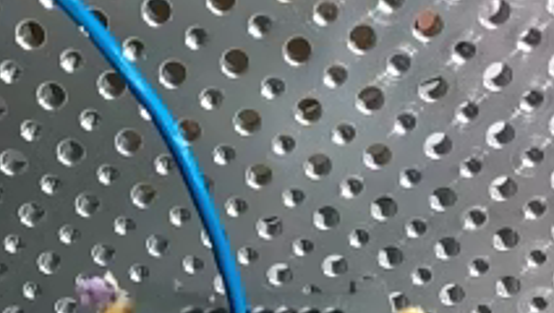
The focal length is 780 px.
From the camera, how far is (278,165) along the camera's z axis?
0.263 meters

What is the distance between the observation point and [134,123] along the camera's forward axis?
0.256m

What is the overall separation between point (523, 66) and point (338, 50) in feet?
0.191

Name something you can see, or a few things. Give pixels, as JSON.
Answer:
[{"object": "cable", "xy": [145, 95]}]

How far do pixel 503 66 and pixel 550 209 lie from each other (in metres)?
0.054

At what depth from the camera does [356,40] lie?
24.9cm

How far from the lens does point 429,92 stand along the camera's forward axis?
10.14 inches

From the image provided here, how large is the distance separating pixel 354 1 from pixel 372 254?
8.9 centimetres

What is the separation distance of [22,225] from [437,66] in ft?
0.490

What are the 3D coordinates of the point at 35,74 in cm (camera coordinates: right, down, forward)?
(-7.6, -2.6, 24.8)

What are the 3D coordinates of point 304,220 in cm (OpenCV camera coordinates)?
(1.0, 2.2, 27.2)

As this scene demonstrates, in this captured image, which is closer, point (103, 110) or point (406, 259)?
point (103, 110)

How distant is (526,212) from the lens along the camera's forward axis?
274 millimetres

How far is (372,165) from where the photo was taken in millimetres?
265

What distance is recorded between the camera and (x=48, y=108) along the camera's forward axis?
253 mm

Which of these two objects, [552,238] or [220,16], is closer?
[220,16]

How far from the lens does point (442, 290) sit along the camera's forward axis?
0.285 metres
